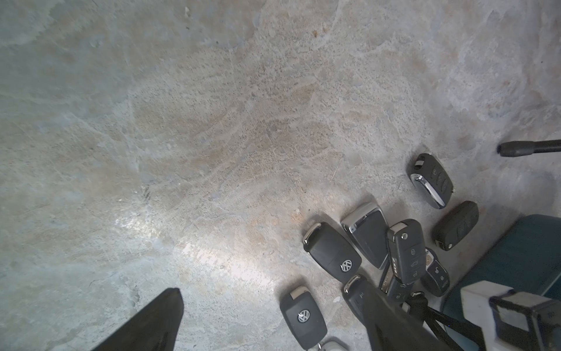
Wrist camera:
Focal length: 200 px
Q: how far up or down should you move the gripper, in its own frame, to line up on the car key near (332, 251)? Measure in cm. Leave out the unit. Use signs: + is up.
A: -4.4
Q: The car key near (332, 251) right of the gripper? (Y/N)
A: Y
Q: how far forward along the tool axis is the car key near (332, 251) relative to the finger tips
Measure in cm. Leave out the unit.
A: 7.1
